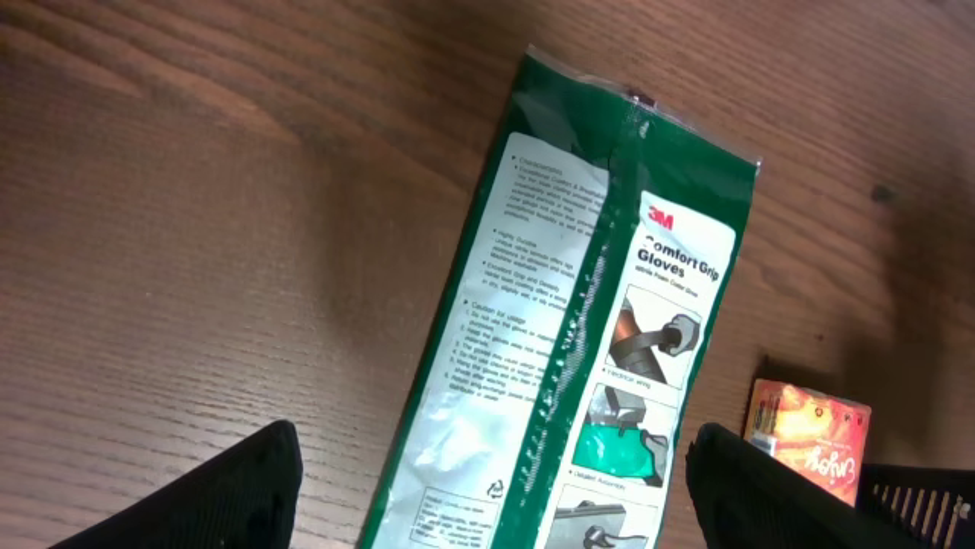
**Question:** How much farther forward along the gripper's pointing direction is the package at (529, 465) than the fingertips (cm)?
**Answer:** The package at (529, 465) is 8.7cm ahead.

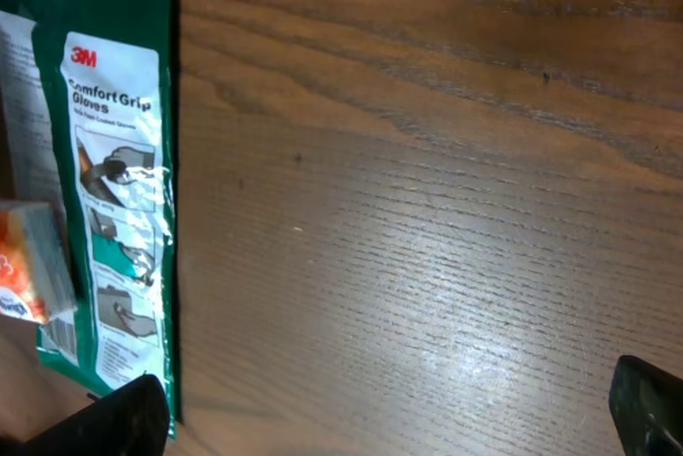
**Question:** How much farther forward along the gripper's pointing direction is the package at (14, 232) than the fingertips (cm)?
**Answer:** The package at (14, 232) is 16.7cm ahead.

